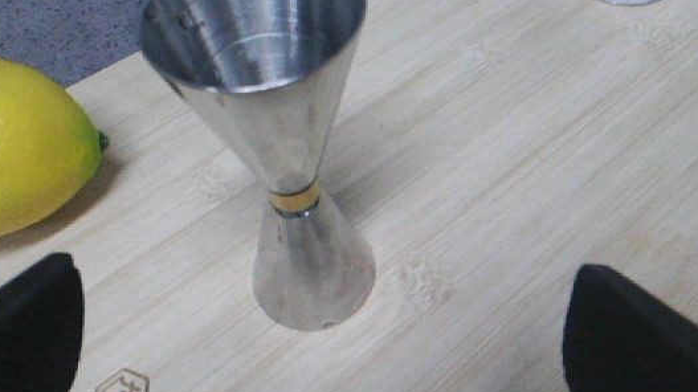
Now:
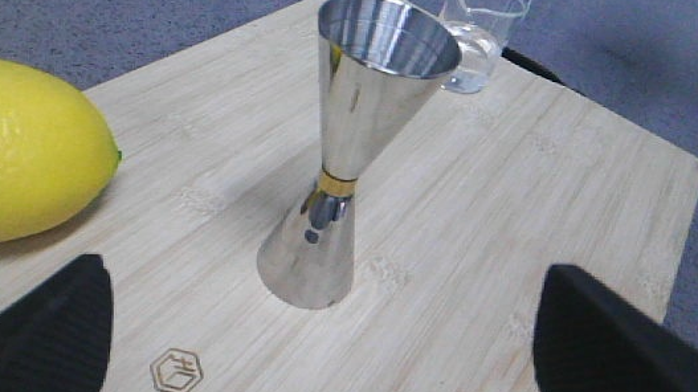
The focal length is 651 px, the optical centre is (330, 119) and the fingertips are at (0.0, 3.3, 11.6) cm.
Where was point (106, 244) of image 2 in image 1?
[97, 237]
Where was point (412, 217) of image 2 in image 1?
[486, 203]
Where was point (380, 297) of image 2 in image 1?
[401, 319]
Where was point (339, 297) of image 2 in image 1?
[340, 318]
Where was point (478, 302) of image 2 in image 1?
[549, 337]
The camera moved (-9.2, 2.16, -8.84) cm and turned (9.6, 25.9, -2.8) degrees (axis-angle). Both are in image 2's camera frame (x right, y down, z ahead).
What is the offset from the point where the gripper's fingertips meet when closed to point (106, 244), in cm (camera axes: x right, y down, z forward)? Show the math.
Same point in image 1: (97, 237)
Lens distortion: small
Corrected for the turn = (97, 237) rotated by (-9.6, -25.9, 2.8) degrees = (-378, 396)
Disparity in x = -378 - 106 = -484 px
Pixels from centre = -378 - 330 = -708 px
Depth = (focal length * move right - pixels from centre * move ahead) / disparity = (651 * (-9.2) - (-708) * (-8.84)) / (-484) = (-5989.2 - 6258.72) / (-484) = -12247.92 / (-484) = 25.3 cm
Right of the camera = (x - centre x) * depth / focal length = (106 - 330) * 25.3 / 651 = -8.7 cm
Down from the camera = (y - centre y) * depth / focal length = (244 - 119) * 25.3 / 651 = 4.9 cm
From the fingertips = (right, down, depth) - fingertips = (-8.7, 4.9, 25.3) - (0.0, 3.3, 11.6) = (-8.7, 1.6, 13.7) cm
Is that point where the fingertips would close? no
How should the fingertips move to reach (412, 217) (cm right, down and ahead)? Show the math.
Same point in image 1: (486, 203)
Lens distortion: small
Corrected for the turn = (486, 203) rotated by (-9.6, -25.9, 2.8) degrees = (179, 319)
Disparity in x = 179 - 412 = -233 px
Pixels from centre = 179 - 330 = -151 px
Depth = (focal length * move right - pixels from centre * move ahead) / disparity = (651 * (-9.2) - (-151) * (-8.84)) / (-233) = (-5989.2 - 1334.84) / (-233) = -7324.04 / (-233) = 31.4 cm
Right of the camera = (x - centre x) * depth / focal length = (412 - 330) * 31.4 / 651 = 4.0 cm
Down from the camera = (y - centre y) * depth / focal length = (217 - 119) * 31.4 / 651 = 4.7 cm
From the fingertips = (right, down, depth) - fingertips = (4.0, 4.7, 31.4) - (0.0, 3.3, 11.6) = (4.0, 1.4, 19.8) cm
Is that point where the fingertips would close? no
